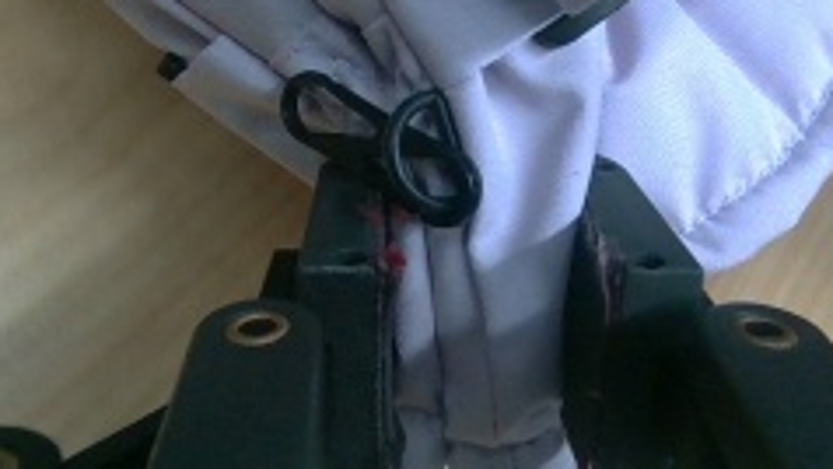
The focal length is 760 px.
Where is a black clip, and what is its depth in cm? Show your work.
Pixel: (383, 152)
Edges: (302, 73), (481, 189)
Size in pixels = sqrt((481 - 302)^2 + (189 - 73)^2) = 213 px
Physical size ≈ 2.6 cm
Distance from the camera = focal length * physical size / size in pixels = 760 * 2.6 / 213 = 9.3 cm
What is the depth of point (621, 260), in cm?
7.9
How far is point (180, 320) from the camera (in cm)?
14.8
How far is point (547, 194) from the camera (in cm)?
9.1
